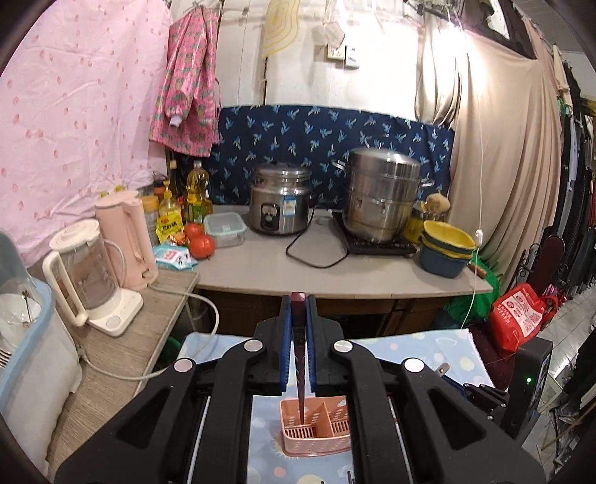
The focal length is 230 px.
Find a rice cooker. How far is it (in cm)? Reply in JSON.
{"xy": [281, 203], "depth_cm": 80.9}
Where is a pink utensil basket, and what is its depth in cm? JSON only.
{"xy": [316, 432], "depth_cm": 27.6}
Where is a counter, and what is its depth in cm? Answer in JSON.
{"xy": [335, 268], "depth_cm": 72.2}
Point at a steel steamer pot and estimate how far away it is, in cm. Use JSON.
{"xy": [380, 197], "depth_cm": 71.9}
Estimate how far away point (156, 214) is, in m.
0.698
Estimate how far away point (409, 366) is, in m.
0.061
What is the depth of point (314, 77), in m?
0.920
